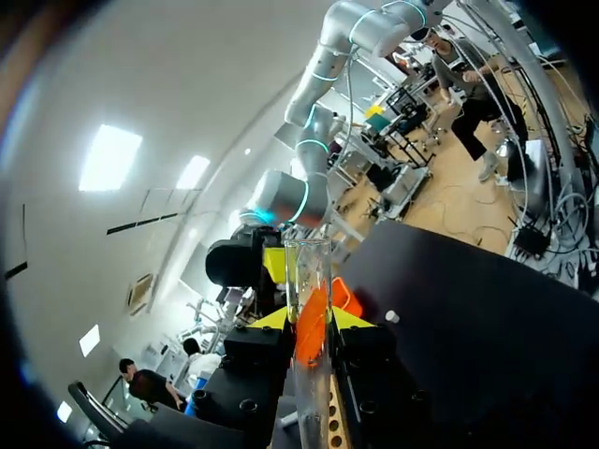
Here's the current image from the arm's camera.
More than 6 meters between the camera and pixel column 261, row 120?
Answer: No
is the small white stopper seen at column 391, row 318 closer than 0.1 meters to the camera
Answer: No
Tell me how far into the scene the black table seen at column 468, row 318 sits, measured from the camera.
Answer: 0.2 meters
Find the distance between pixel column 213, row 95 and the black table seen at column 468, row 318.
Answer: 2.8 meters
